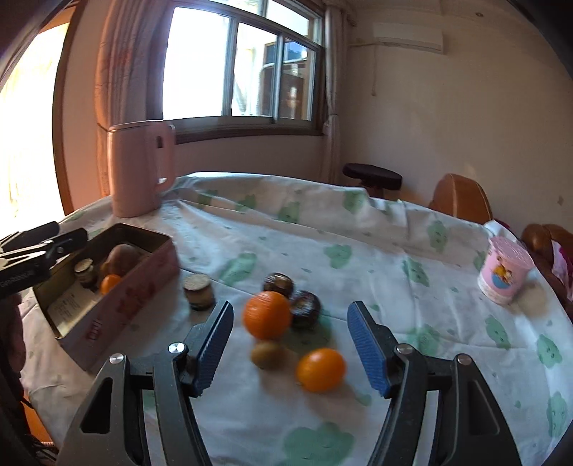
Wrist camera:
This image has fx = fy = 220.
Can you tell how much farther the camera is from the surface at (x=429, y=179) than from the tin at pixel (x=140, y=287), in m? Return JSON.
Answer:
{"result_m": 1.711}
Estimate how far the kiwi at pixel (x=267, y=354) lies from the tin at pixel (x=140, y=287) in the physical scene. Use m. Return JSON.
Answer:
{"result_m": 0.159}
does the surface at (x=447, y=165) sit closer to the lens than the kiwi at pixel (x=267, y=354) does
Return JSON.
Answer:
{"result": false}
